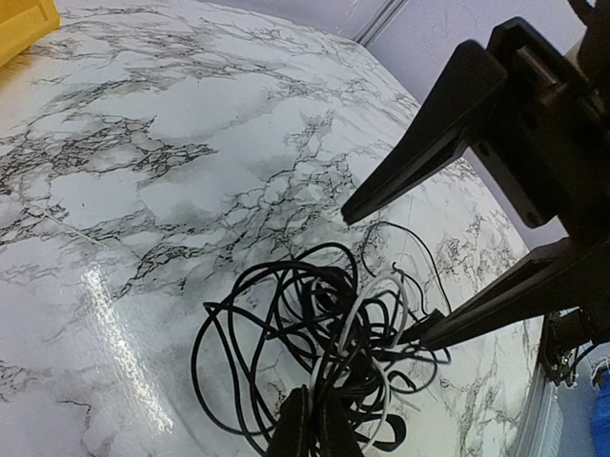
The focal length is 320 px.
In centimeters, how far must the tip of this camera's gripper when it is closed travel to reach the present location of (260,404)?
7.5

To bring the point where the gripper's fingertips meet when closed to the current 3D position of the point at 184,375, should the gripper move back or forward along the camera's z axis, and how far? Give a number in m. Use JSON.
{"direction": "forward", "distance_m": 0.048}

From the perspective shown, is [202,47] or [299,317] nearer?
[299,317]

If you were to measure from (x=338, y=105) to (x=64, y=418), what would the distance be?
1.369ft

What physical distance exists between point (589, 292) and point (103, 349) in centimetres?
19.6

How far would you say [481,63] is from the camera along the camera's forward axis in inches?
3.33

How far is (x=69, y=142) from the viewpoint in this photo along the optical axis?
0.165 m

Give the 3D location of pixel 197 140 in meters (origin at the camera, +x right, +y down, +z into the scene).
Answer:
(-0.087, -0.073, 0.230)

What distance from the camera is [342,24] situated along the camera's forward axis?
64.1 centimetres

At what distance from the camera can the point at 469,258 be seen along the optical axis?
1.223 feet

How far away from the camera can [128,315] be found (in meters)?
0.141

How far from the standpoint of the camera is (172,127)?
22.3 cm

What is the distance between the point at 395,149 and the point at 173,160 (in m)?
0.164

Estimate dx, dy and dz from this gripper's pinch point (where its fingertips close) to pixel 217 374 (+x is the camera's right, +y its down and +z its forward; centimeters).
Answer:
(-4.9, 1.9, 5.8)

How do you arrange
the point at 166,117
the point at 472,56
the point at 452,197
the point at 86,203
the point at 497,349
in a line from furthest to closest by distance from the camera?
the point at 452,197 > the point at 497,349 > the point at 166,117 > the point at 86,203 > the point at 472,56

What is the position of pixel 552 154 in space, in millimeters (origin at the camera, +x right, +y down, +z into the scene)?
(83, -28, 87)

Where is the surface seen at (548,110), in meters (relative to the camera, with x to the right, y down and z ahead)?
(0.076, -0.040, 0.079)

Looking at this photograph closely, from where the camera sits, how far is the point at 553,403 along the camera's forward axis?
1.081 feet

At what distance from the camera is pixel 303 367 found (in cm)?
17.9

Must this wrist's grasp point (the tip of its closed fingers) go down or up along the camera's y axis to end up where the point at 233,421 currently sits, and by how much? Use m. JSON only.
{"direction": "down", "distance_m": 0.041}

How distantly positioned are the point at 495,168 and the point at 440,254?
0.216 m

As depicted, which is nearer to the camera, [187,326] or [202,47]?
[187,326]

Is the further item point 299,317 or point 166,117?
point 166,117

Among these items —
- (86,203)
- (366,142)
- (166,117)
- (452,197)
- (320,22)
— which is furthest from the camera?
(320,22)

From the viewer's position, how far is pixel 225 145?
244 millimetres

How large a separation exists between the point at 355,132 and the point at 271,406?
317 mm

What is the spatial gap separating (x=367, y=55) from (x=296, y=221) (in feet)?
1.931
